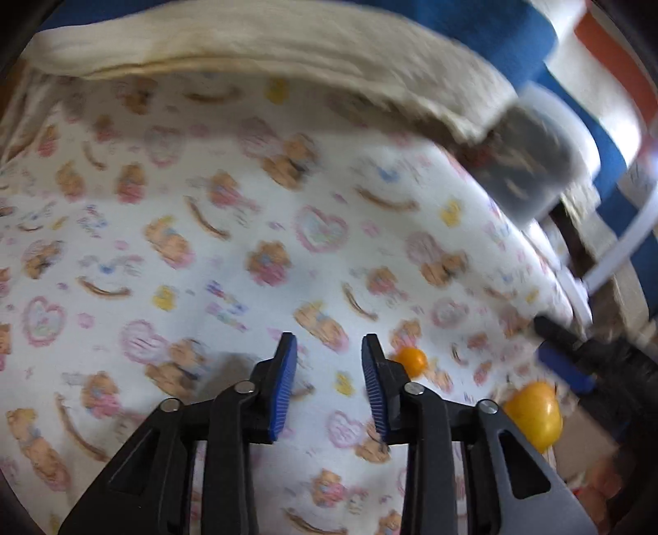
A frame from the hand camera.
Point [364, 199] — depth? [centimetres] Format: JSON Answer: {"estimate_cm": 15.2}
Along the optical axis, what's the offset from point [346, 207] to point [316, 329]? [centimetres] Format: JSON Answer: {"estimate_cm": 2.7}
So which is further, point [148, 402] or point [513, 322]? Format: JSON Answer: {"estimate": "point [513, 322]"}
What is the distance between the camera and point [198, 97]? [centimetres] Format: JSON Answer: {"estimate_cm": 11.6}
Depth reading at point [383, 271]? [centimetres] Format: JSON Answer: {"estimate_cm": 18.4}
